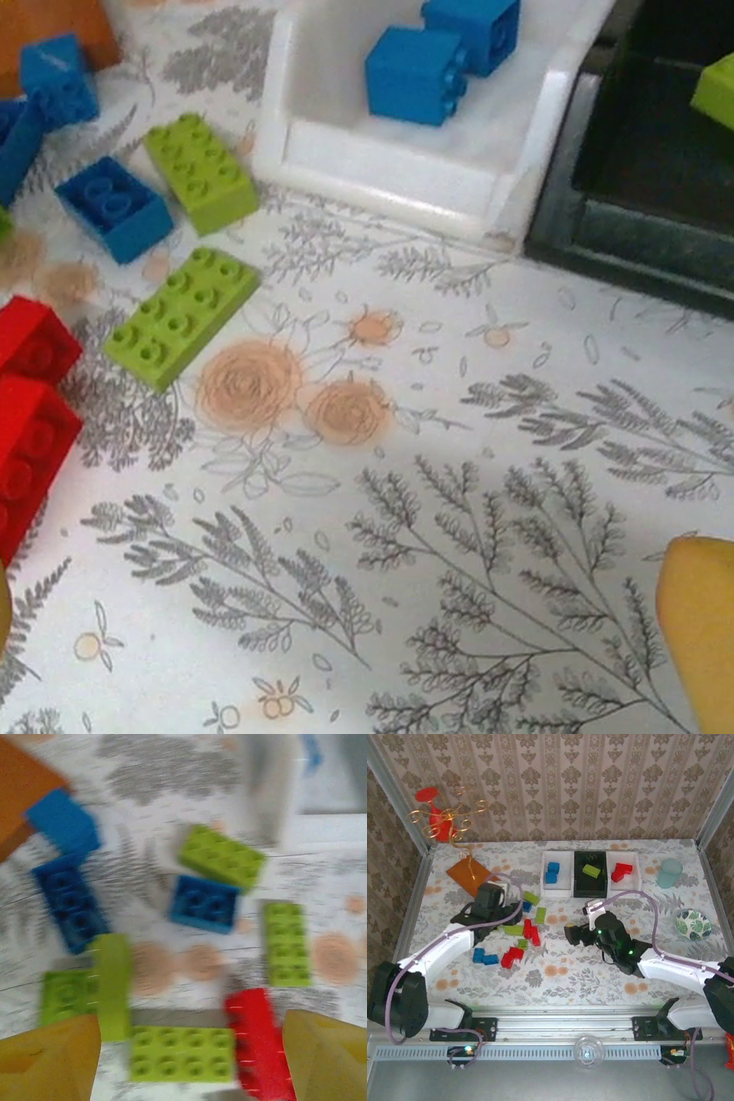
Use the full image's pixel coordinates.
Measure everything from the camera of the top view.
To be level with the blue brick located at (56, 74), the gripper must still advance 12.2 in.
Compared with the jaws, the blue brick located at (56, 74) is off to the left.
